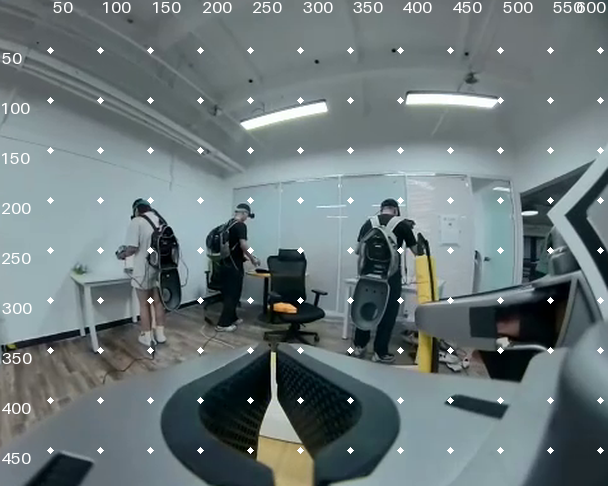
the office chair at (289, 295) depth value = 2.0 m.
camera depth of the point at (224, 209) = 3.6 m.
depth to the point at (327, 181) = 3.2 m.
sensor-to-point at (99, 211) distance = 1.4 m.
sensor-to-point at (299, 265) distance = 2.1 m.
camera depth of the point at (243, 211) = 2.4 m.
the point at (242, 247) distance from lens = 2.1 m.
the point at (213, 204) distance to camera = 3.3 m.
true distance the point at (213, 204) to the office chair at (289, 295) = 2.4 m.
